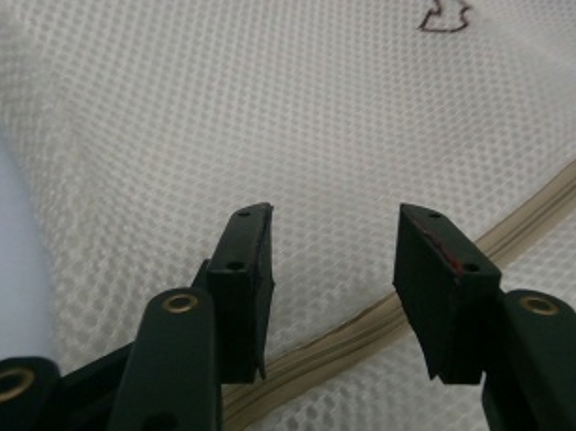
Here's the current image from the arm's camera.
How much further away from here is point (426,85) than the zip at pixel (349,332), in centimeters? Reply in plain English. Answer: Point (426,85) sits deeper in the scene than the zip at pixel (349,332), by 8.1 cm.
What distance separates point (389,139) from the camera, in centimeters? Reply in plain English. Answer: Point (389,139) appears at a camera distance of 17.1 cm.
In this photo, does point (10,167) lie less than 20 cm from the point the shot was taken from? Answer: Yes
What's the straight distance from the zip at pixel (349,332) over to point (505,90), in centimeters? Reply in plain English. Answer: Measured in 3D, the distance from the zip at pixel (349,332) to point (505,90) is 14.1 cm.
